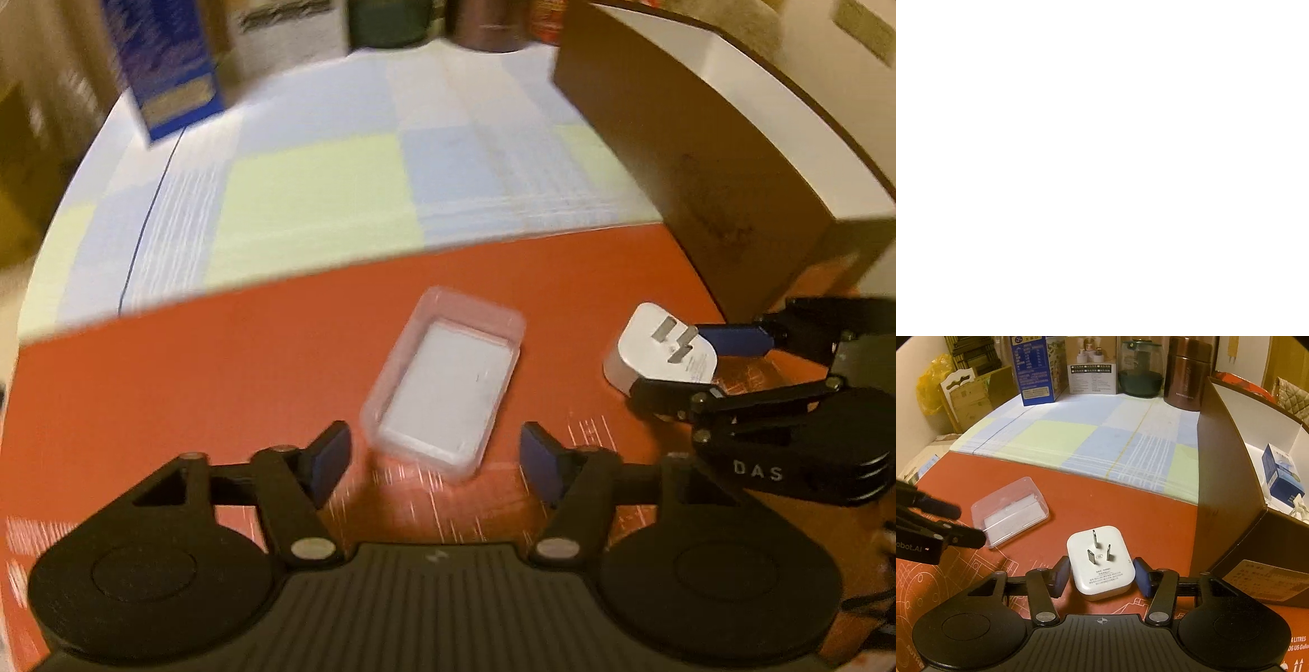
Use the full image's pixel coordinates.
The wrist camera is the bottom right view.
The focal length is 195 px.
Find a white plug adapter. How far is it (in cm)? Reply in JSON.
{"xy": [1101, 563], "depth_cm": 13.1}
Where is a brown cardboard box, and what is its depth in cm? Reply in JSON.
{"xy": [1228, 501], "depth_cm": 11.4}
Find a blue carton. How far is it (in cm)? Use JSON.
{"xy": [1035, 370], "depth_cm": 35.8}
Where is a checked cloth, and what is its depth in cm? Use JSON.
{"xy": [1091, 439], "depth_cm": 31.4}
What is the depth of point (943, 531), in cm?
10.0
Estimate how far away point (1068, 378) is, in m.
0.470
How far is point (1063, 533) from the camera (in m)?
0.205
